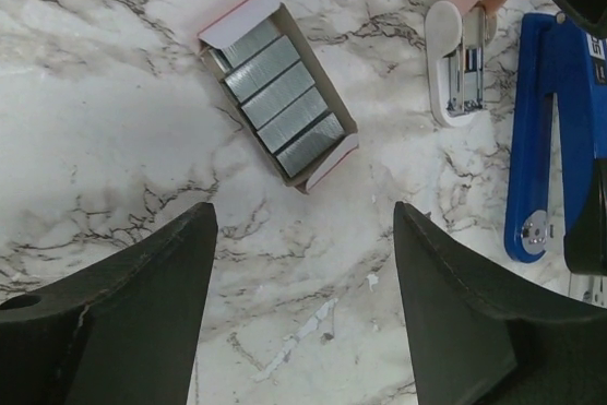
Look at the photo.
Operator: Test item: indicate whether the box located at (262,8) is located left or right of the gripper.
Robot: Left.
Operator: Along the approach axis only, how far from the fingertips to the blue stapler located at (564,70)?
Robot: 0.120 m.
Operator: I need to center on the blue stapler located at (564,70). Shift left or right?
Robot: Right.
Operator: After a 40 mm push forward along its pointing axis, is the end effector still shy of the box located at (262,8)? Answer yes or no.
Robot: Yes.
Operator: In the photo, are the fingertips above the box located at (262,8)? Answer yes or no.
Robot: No.
